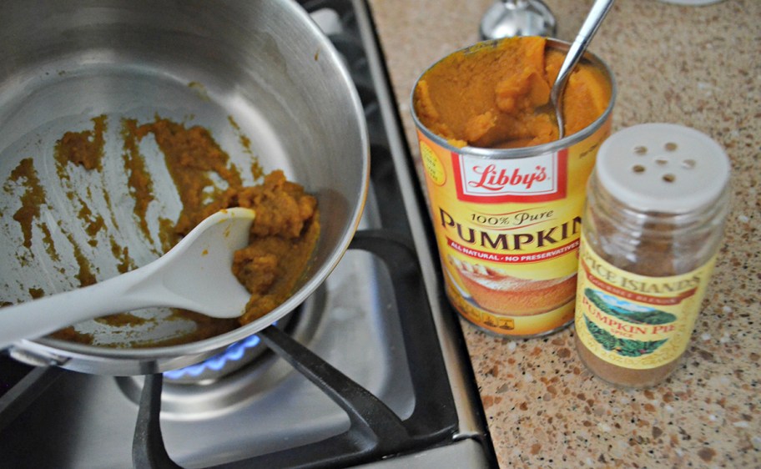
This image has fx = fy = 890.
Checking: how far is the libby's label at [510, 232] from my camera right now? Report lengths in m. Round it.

0.35m

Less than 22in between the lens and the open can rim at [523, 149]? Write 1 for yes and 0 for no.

1

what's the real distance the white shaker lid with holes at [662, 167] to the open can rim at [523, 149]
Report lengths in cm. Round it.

5cm

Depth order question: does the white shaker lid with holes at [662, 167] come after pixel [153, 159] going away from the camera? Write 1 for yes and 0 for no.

0

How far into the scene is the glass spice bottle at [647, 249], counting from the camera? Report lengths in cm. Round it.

31cm

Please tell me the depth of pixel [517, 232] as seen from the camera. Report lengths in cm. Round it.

35cm

